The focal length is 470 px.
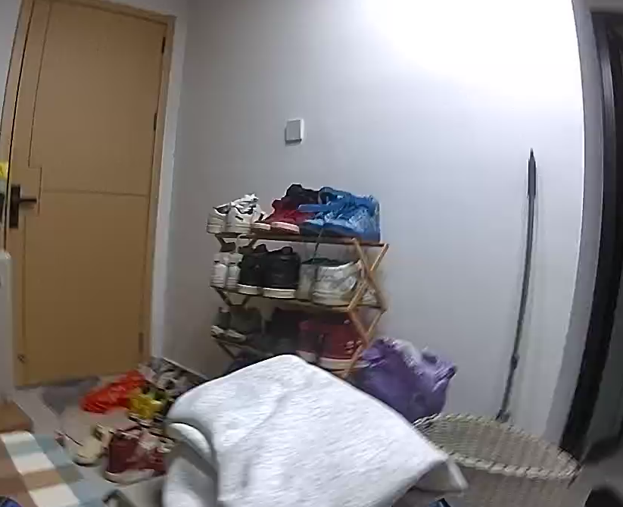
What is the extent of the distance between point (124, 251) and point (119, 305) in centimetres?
26.2

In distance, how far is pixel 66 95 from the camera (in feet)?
5.912

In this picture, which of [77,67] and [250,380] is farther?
[77,67]

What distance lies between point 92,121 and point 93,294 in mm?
809

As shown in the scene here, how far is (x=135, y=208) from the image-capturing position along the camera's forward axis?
2135mm

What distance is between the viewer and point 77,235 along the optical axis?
6.256ft

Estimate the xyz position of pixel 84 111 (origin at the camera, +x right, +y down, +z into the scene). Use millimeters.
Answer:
(-966, -687, 1879)

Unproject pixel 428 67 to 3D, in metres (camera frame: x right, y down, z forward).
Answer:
(0.422, -0.663, 1.528)

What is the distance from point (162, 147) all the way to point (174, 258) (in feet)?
1.887

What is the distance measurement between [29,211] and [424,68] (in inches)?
64.24

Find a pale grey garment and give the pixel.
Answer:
[291, 451]

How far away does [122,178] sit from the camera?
2.065m

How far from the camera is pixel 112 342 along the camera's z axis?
2.082 meters

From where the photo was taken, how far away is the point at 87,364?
1973 mm

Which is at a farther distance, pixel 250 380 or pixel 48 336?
pixel 48 336

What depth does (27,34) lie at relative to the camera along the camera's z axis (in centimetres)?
161.8

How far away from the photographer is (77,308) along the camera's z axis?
1927mm
